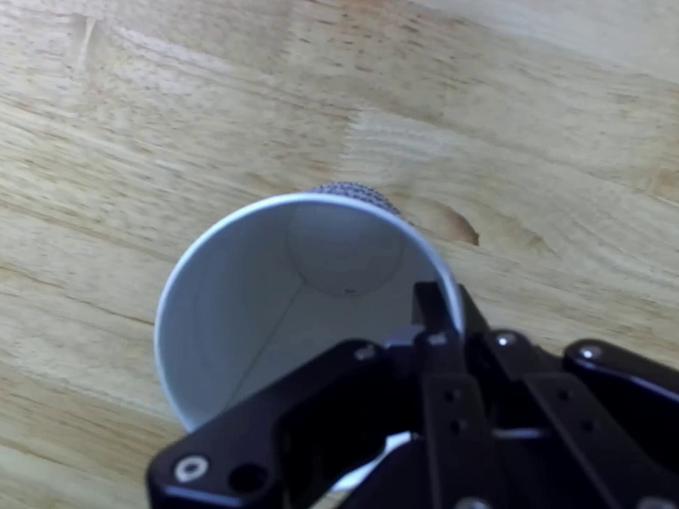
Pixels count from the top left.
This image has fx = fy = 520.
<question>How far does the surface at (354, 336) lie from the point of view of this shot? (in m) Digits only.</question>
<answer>0.242</answer>
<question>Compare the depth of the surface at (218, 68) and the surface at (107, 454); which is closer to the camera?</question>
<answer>surface at (218, 68)</answer>
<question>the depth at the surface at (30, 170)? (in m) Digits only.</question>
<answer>0.285</answer>
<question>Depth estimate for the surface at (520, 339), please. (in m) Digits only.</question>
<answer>0.127</answer>
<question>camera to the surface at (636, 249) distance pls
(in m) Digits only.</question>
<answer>0.263</answer>
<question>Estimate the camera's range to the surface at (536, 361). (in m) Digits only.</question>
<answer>0.116</answer>
